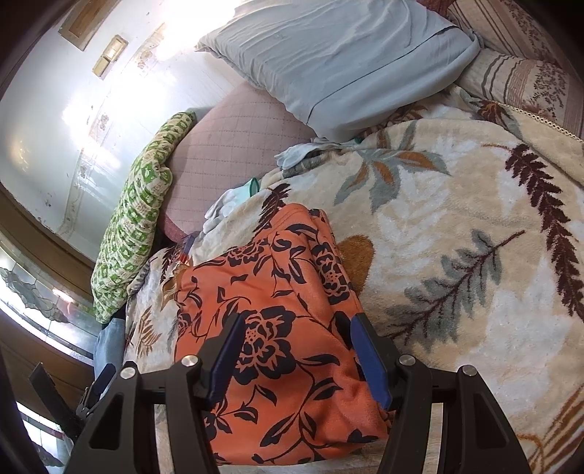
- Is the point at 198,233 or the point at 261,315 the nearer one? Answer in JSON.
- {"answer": "point at 261,315"}
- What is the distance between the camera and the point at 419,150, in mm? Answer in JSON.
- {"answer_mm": 234}
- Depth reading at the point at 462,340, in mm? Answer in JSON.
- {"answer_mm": 126}
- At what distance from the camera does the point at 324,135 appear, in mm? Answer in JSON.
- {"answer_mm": 297}
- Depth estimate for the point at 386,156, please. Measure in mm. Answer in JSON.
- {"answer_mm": 259}
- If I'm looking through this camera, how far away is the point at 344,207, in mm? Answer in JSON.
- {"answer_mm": 277}
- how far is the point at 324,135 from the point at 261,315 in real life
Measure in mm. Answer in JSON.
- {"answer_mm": 266}
